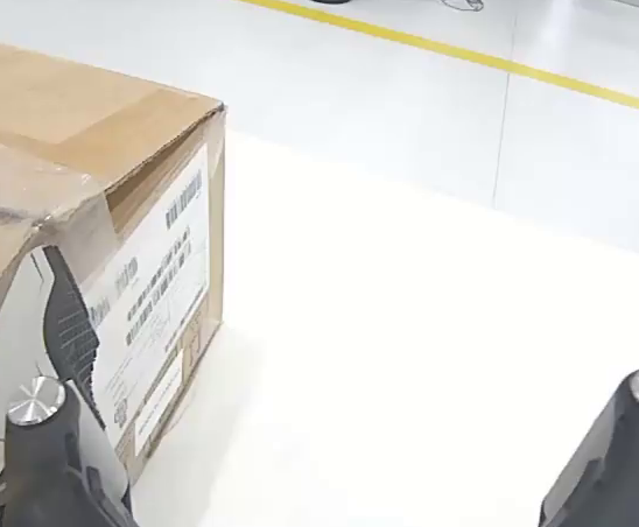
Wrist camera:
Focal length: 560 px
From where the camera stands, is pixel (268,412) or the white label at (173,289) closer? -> white label at (173,289)
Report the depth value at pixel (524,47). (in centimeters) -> 204.2
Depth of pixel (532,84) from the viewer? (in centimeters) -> 186.3
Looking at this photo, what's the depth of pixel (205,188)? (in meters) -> 0.254
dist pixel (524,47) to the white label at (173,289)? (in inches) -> 83.8
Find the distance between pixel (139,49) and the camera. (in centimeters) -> 169.6
